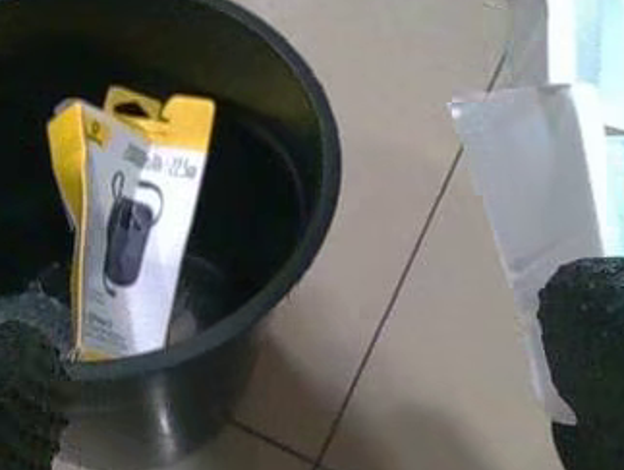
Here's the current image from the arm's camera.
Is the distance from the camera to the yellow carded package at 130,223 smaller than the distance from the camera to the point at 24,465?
No.

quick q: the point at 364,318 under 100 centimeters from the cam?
Yes.

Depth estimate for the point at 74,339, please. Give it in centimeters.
About 45.2 centimeters.

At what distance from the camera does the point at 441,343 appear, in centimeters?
About 67.1 centimeters.

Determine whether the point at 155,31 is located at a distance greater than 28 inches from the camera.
No.

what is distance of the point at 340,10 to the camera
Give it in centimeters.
About 85.1 centimeters.

